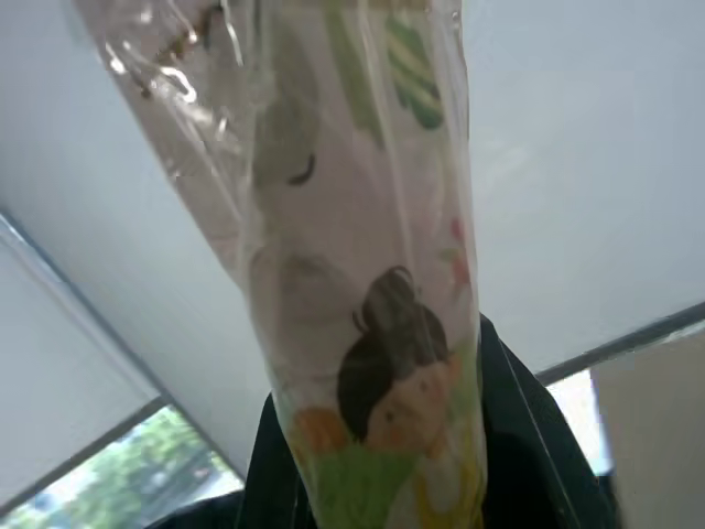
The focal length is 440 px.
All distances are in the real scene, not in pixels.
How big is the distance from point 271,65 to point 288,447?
2.18 inches

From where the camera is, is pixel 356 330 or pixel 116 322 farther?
pixel 116 322

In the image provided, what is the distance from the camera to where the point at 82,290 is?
836mm

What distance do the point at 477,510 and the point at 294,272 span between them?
0.043 metres

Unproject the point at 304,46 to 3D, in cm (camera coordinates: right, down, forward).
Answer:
(-0.7, -3.0, 5.9)

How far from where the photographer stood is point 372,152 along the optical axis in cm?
6.1

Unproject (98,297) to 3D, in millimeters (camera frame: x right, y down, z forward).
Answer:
(-491, 59, 832)

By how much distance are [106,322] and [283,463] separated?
926 mm

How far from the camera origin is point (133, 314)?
82.9 cm

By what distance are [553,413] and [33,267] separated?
1016mm

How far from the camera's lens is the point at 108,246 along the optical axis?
783 mm

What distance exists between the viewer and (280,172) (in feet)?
0.199

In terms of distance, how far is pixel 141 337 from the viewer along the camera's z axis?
2.785ft

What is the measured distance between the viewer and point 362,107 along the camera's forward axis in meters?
0.061

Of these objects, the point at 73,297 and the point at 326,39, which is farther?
the point at 73,297

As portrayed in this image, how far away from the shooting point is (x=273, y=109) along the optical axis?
0.060m

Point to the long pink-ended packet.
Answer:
[364,277]

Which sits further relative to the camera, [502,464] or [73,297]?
[73,297]
